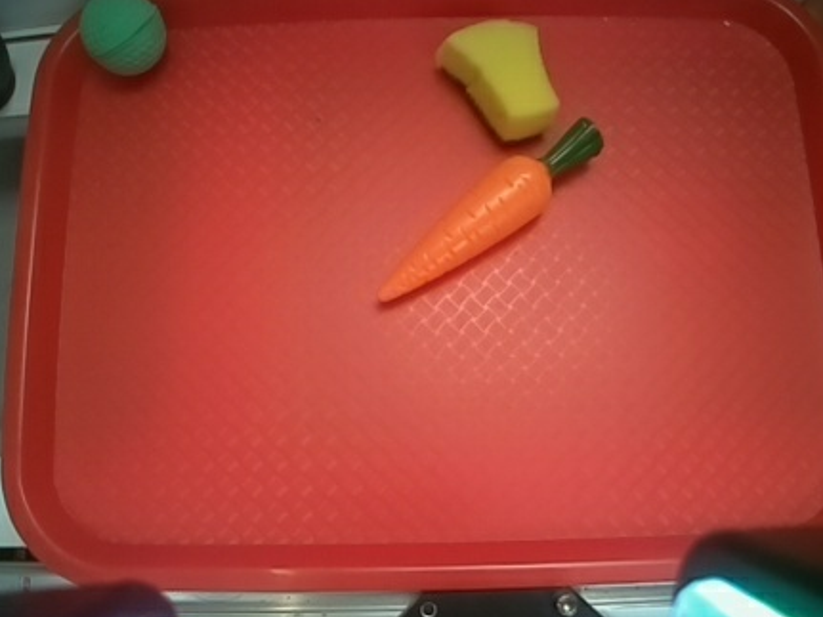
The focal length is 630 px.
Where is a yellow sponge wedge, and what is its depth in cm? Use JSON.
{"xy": [493, 56], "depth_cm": 29.6}
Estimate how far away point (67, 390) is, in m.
0.29
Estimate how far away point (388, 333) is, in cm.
30.0
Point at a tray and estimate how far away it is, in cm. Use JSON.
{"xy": [654, 373], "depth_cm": 30.1}
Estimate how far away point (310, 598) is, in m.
0.28
